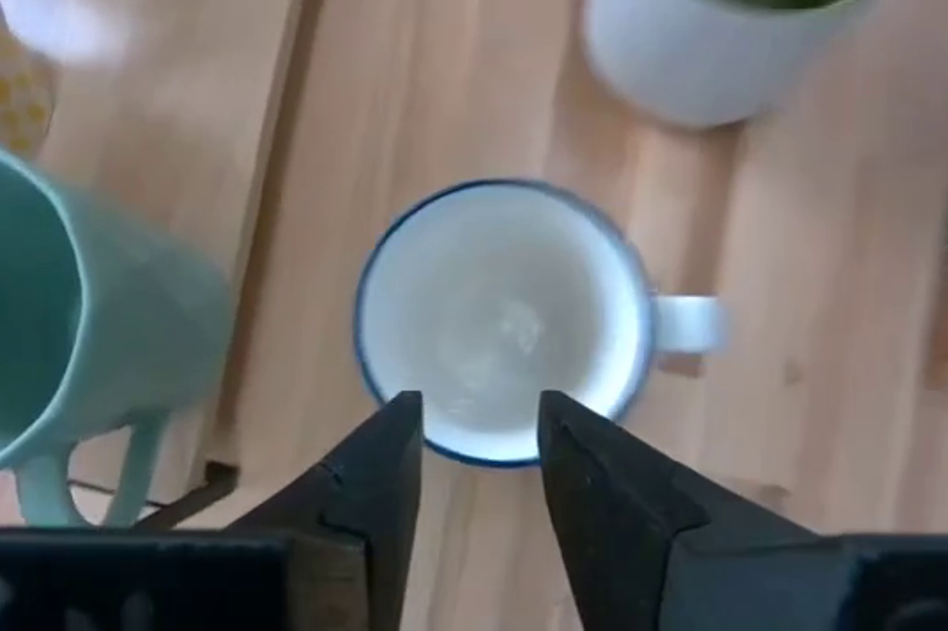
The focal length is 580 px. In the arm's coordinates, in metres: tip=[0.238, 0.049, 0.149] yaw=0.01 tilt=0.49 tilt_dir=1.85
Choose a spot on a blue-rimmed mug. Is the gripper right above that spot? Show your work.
Blue-rimmed mug: pixel (512, 310)
Spot straight below the gripper: (499, 407)
Error right in the image ≈ 0.004 m
Error up in the image ≈ 0.029 m
Image right, in the arm's axes = (cos(yaw), sin(yaw)) = (cos(0.01), sin(0.01)) = (1.000, 0.010)
Image up, in the arm's axes = (-sin(yaw), cos(yaw)) = (-0.010, 1.000)
Move = error right × image right + error up × image up = 0.004 × (1.000, 0.010) + 0.029 × (-0.010, 1.000) = (0.004, 0.029) m
New position = tip + move = (0.238, 0.049) + (0.004, 0.029) = (0.242, 0.078) m
Distance to move = √(0.004² + 0.029²) = 0.029 m
Lined up (within 0.02 m)? 0.029 ≥ 0.02, so no
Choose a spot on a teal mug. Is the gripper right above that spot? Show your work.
Teal mug: pixel (48, 315)
Spot straight below the gripper: (499, 407)
Error right in the image ≈ -0.175 m
Error up in the image ≈ 0.034 m
Image right, in the arm's axes = (cos(yaw), sin(yaw)) = (cos(0.01), sin(0.01)) = (1.000, 0.010)
Image up, in the arm's axes = (-sin(yaw), cos(yaw)) = (-0.010, 1.000)
Move = error right × image right + error up × image up = -0.175 × (1.000, 0.010) + 0.034 × (-0.010, 1.000) = (-0.175, 0.032) m
New position = tip + move = (0.238, 0.049) + (-0.175, 0.032) = (0.063, 0.081) m
Distance to move = √((-0.175)² + 0.032²) = 0.178 m
Lined up (within 0.02 m)? 0.178 ≥ 0.02, so no
